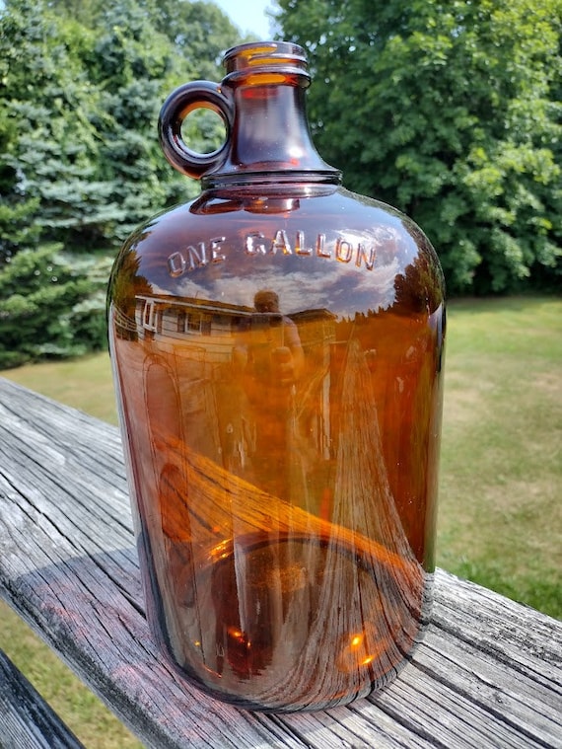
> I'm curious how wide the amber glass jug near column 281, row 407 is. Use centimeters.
14.3 centimeters
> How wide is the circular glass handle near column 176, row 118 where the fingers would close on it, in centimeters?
3.4 centimeters
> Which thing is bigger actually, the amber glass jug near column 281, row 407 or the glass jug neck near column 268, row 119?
the amber glass jug
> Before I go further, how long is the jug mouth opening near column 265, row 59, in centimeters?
3.7 centimeters
